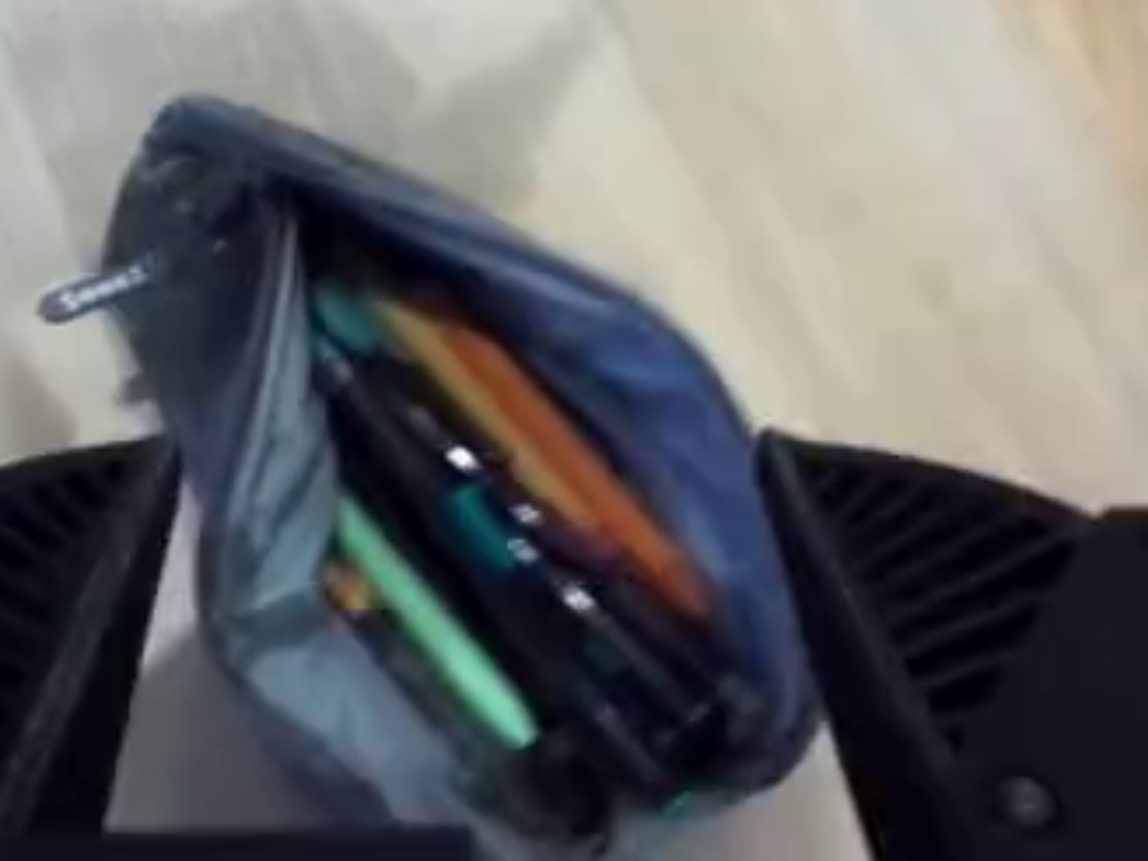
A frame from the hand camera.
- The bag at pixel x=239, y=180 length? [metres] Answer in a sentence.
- It comes to about 0.21 meters.
